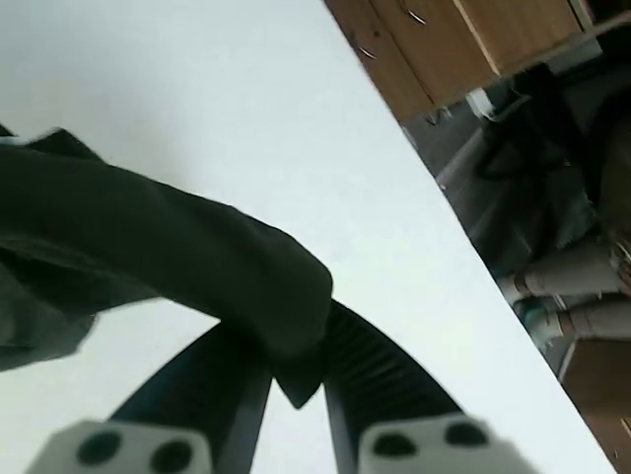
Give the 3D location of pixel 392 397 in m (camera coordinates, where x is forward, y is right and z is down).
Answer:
(0.089, 0.016, 0.033)

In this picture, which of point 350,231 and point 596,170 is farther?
point 596,170

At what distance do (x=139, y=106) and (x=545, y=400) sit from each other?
0.44m

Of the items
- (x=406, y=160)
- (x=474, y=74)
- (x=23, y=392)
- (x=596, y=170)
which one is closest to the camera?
(x=23, y=392)

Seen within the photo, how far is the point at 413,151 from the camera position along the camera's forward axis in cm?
37.7

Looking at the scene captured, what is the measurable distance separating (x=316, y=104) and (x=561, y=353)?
5.754 feet

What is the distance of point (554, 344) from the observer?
1682mm

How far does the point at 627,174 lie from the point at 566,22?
56.8 centimetres

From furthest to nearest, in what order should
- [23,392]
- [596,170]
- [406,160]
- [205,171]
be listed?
[596,170], [406,160], [205,171], [23,392]

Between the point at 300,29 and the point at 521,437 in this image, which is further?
the point at 521,437

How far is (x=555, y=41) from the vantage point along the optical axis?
88.4cm

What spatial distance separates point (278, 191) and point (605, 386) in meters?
1.68

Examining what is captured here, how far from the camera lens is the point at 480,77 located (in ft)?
3.30

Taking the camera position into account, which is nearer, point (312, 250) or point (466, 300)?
point (312, 250)

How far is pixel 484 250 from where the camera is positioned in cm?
157.0

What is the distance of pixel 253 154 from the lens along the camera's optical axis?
29.7cm

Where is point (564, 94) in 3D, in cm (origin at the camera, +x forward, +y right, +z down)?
(159.7, 90.4, -48.3)

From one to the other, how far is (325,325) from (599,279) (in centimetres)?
137.2

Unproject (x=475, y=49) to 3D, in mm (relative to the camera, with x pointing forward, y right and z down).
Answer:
(971, 358, -389)

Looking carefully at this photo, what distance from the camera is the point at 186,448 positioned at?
7.3 cm

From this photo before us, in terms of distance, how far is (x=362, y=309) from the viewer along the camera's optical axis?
1.077 ft

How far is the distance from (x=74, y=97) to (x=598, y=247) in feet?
4.49

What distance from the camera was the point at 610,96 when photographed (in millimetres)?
1438
